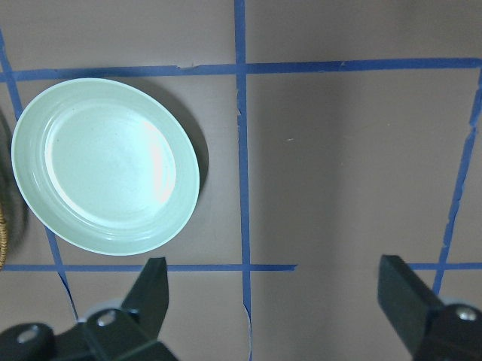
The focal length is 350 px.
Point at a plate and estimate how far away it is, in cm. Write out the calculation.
Location: (104, 161)
Edge pixels: (29, 103), (180, 229)
Span in pixels = sqrt((180 - 29)**2 + (229 - 103)**2) = 197 px
Physical span ~ 19.5 cm
Depth = focal length * physical span / span in pixels = 350 * 19.5 / 197 = 34.6 cm
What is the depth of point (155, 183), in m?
0.390
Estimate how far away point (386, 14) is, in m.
0.324
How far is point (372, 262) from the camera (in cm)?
42.7
